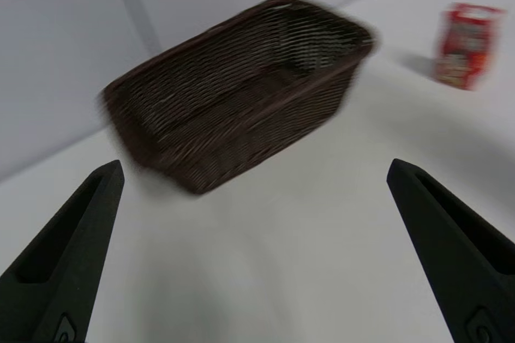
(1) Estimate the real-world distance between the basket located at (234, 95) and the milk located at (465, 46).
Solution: About 29.4 cm.
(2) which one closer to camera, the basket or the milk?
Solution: The milk.
